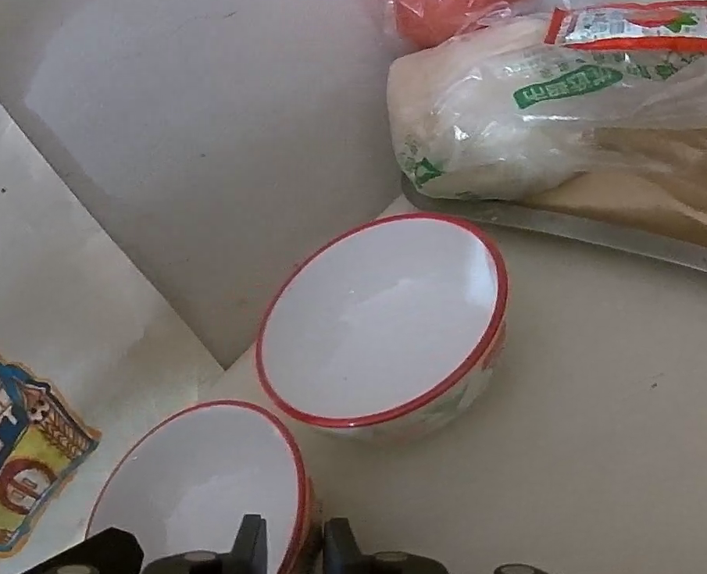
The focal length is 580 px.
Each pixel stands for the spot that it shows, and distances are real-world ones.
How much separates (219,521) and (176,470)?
0.078 ft

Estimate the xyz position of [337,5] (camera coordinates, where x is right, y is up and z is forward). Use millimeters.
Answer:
(-4, 134, 251)

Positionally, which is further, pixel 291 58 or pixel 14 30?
pixel 291 58

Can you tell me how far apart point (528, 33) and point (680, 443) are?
0.155 metres

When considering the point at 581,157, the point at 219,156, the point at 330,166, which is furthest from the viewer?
the point at 330,166

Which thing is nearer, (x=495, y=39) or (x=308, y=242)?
(x=495, y=39)

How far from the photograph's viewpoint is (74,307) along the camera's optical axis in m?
0.208

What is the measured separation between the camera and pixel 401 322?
0.214 metres

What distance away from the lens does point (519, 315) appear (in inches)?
8.19

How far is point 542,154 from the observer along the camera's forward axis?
0.651ft

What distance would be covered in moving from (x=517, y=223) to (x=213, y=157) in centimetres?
12.7

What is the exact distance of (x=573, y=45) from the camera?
0.188 m

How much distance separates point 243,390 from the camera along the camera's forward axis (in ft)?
0.800

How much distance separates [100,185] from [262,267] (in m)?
0.084

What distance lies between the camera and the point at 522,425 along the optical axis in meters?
0.178

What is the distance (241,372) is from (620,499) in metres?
0.167

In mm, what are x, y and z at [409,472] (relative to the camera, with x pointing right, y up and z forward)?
(19, -60, 183)

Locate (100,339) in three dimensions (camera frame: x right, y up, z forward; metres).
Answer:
(-0.101, -0.019, 0.216)

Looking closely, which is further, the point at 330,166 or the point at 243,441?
the point at 330,166

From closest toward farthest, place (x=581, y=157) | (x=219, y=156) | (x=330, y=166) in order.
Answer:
(x=581, y=157)
(x=219, y=156)
(x=330, y=166)

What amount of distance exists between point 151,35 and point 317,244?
0.125 metres

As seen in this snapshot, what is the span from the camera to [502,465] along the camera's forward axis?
0.560 ft

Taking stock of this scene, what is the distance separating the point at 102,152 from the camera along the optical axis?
20.7 centimetres
